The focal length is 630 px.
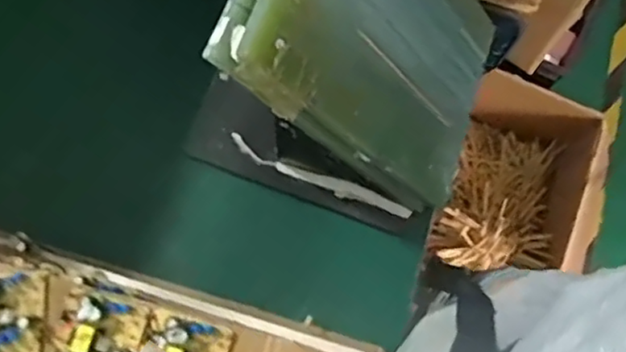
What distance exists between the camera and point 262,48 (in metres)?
0.354

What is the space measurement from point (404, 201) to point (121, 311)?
0.753ft

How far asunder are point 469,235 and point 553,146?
0.285 metres

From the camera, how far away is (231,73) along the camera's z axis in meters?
0.358

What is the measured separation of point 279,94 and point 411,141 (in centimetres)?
14.3

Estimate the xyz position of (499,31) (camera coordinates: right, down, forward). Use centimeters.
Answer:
(17.5, -13.6, 57.0)

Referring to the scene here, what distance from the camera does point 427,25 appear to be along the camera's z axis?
0.477 meters

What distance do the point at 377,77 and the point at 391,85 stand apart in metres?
0.019

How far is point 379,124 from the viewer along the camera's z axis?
0.441 meters

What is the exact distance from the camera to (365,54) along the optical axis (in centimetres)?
41.8

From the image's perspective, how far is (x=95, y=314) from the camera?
394 millimetres

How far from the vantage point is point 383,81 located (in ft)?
1.433

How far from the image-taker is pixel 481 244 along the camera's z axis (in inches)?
43.41

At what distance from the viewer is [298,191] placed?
529 millimetres

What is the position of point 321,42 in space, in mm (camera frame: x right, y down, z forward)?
(6, -83, 383)

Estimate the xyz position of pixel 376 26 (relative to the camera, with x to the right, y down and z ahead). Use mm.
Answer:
(45, -103, 422)

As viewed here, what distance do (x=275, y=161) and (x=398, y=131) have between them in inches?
4.75
